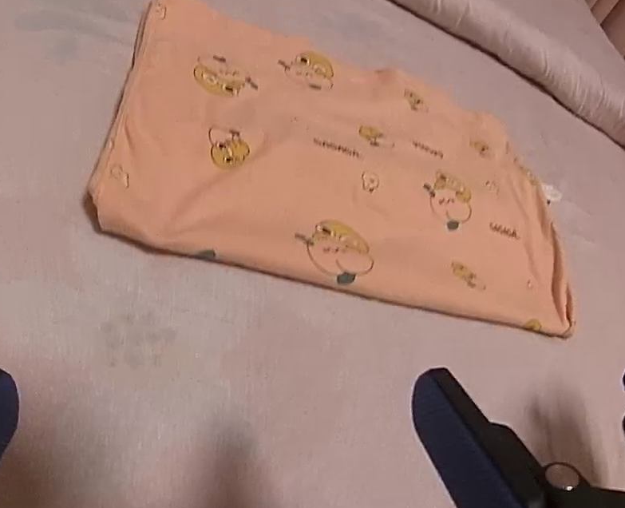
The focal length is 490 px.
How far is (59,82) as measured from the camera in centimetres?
24.9

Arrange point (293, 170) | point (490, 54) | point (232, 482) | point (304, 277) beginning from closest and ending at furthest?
point (232, 482) → point (304, 277) → point (293, 170) → point (490, 54)

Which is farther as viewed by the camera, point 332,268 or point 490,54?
point 490,54

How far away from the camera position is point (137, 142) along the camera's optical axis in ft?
0.800

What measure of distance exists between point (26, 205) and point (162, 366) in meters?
0.098

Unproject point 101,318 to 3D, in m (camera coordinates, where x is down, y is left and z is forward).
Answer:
(0.027, 0.085, 0.187)

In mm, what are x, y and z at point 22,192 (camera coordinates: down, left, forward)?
(-28, 134, 200)

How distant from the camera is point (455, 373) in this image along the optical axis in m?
0.264

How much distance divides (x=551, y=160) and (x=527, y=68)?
7.53 inches

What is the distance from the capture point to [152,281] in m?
0.208

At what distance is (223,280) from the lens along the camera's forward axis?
0.746ft

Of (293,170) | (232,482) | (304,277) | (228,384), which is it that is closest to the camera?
(232,482)

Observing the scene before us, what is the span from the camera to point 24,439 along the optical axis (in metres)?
0.145

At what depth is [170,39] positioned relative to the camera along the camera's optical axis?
304mm

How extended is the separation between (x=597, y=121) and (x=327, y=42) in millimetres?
552

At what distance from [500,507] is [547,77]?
0.718 meters

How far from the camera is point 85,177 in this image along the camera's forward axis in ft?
0.727

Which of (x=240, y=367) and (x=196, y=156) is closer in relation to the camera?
(x=240, y=367)

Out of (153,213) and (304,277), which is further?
(304,277)

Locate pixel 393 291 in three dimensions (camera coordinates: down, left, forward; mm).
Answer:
(21, -45, 273)

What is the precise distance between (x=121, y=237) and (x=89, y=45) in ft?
0.519

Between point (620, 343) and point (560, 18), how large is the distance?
31.48 inches

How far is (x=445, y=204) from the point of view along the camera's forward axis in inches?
12.64
